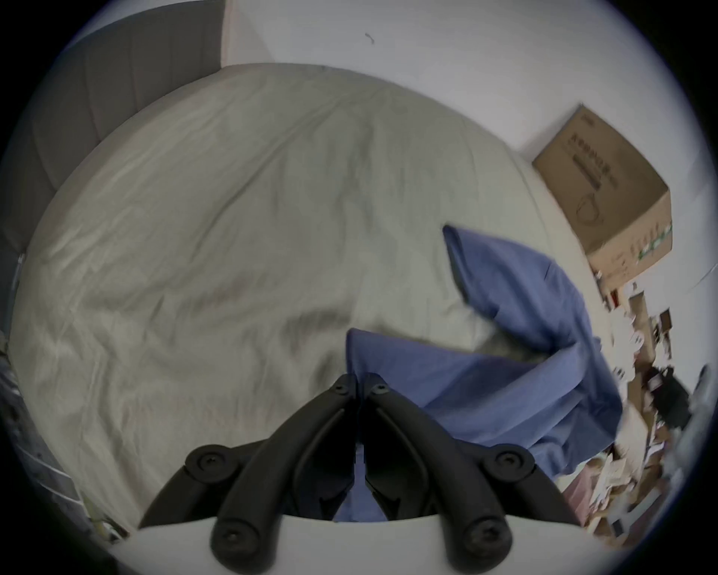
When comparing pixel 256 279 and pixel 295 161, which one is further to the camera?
pixel 295 161

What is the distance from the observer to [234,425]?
0.091 meters

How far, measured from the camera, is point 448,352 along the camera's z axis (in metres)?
0.147

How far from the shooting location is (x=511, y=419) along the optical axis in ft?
0.423

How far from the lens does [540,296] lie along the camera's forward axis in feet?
0.614

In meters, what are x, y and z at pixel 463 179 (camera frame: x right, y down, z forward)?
(0.160, -0.167, 0.274)

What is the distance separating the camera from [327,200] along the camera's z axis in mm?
174

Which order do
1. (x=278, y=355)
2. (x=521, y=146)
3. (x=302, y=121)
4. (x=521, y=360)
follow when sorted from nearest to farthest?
(x=278, y=355), (x=521, y=360), (x=302, y=121), (x=521, y=146)

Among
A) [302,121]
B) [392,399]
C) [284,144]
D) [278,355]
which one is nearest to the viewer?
[392,399]

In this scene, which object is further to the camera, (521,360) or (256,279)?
(521,360)

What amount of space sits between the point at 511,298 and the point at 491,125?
959mm

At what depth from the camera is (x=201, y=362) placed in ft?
0.324

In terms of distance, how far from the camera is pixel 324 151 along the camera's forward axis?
205mm

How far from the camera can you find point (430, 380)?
0.139m

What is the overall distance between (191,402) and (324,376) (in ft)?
0.278

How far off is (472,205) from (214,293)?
11.86 inches

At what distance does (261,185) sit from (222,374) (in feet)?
0.510

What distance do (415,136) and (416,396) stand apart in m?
0.380

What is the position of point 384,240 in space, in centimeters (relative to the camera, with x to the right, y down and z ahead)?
(2.1, -4.0, 17.3)

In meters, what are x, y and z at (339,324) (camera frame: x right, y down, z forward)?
(-0.013, 0.023, 0.135)

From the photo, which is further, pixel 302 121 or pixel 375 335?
pixel 302 121

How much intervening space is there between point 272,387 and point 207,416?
1.82 inches

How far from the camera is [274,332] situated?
0.395ft
